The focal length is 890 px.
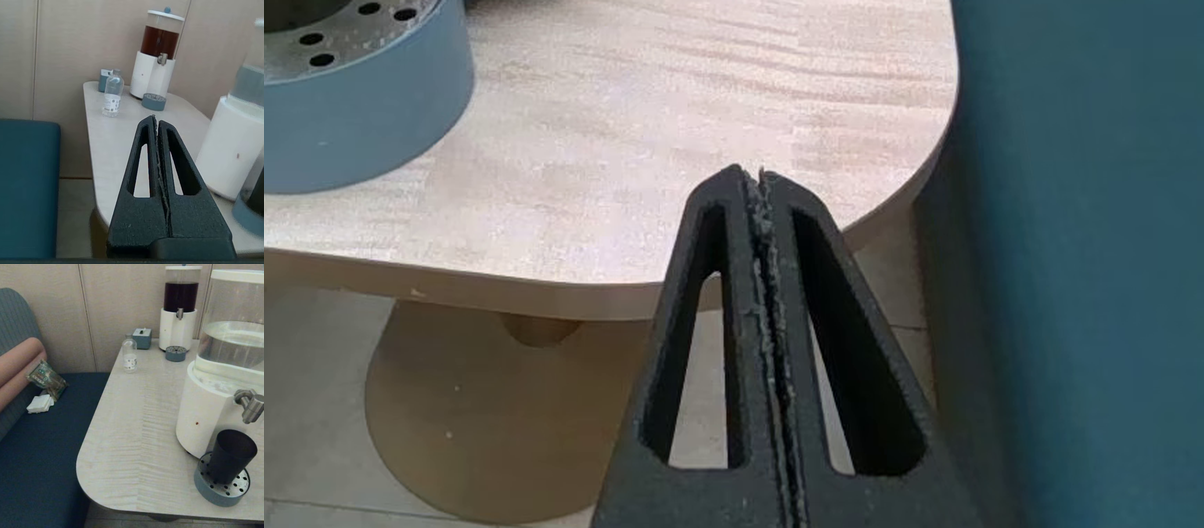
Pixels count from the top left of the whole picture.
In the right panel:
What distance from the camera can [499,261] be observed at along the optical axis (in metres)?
0.299

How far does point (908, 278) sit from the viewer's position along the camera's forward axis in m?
1.212

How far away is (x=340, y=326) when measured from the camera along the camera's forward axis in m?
1.158

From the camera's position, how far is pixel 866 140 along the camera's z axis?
0.355 meters

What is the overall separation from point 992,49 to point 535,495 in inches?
27.45

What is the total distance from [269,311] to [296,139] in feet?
3.273

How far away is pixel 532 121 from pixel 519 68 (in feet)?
0.113

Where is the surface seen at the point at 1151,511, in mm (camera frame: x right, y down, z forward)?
(269, 161, 603)

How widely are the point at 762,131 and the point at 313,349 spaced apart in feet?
3.201

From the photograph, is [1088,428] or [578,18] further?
[1088,428]

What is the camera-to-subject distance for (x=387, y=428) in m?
1.057

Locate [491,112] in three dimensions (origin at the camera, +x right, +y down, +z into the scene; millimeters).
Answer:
(-97, -60, 346)

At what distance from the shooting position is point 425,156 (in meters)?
0.328

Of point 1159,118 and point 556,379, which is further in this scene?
point 556,379

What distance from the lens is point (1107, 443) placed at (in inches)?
25.02

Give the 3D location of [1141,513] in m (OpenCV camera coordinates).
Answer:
(0.264, 0.162, 0.603)

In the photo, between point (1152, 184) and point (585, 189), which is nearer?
point (585, 189)

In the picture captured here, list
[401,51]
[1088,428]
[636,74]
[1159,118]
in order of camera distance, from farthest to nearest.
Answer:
[1159,118], [1088,428], [636,74], [401,51]

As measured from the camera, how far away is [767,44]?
39.0cm

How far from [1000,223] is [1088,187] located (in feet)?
0.275

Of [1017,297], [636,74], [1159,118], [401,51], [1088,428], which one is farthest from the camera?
[1159,118]

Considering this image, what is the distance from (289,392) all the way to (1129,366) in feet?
3.112

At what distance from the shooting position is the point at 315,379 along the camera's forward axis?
3.621ft
